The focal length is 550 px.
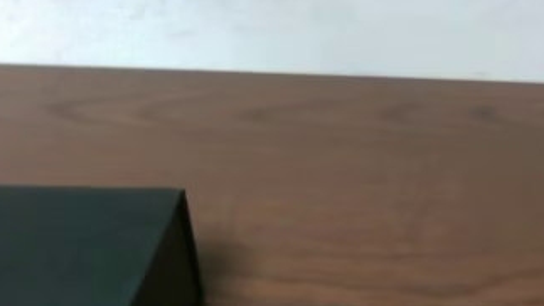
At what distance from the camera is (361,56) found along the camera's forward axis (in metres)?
0.59

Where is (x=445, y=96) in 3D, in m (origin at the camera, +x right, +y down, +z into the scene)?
(0.183, -0.060, 0.557)

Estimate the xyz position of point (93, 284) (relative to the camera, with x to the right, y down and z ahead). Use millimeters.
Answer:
(-74, 56, 242)

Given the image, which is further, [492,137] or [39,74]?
[39,74]

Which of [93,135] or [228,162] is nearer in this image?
[228,162]

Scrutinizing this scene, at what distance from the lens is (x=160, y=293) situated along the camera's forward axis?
0.878 feet

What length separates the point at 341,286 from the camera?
1.112 ft

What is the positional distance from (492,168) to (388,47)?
7.77 inches

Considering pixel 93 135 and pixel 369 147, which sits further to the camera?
pixel 93 135

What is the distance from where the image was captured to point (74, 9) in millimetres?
627

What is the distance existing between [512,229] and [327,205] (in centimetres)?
13.7

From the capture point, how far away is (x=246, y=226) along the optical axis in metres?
0.40

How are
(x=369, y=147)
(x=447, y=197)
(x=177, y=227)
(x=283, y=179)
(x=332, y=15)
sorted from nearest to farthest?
(x=177, y=227), (x=447, y=197), (x=283, y=179), (x=369, y=147), (x=332, y=15)

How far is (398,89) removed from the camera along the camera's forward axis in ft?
1.90

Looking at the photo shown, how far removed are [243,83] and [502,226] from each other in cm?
33.2

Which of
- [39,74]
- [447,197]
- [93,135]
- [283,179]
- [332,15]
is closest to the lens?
[447,197]

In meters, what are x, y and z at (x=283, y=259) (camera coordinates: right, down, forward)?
(0.009, 0.071, 0.365)

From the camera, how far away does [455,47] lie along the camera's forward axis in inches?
22.13

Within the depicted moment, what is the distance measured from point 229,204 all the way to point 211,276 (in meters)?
0.08

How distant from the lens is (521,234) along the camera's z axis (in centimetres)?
36.6

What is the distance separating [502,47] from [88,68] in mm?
463

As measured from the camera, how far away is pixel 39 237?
273 mm

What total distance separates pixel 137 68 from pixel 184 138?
17.8cm
